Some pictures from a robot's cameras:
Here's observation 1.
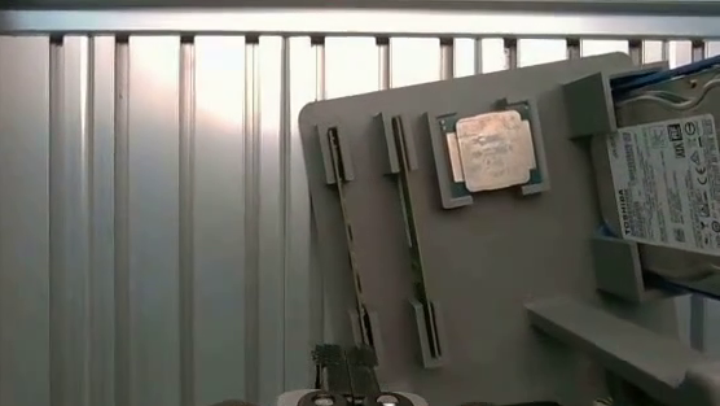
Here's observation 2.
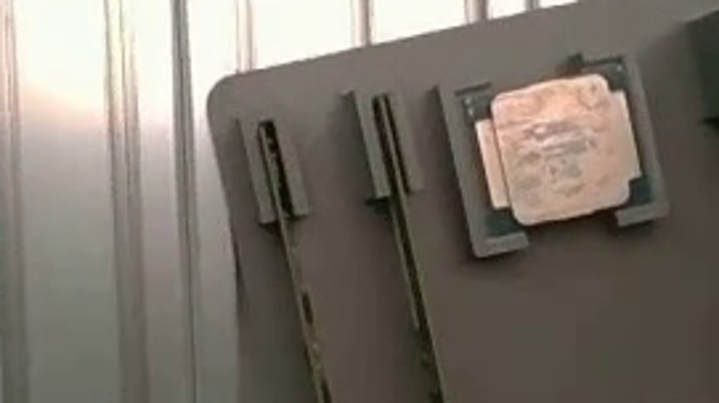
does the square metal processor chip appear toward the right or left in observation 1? Right.
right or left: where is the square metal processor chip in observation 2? Right.
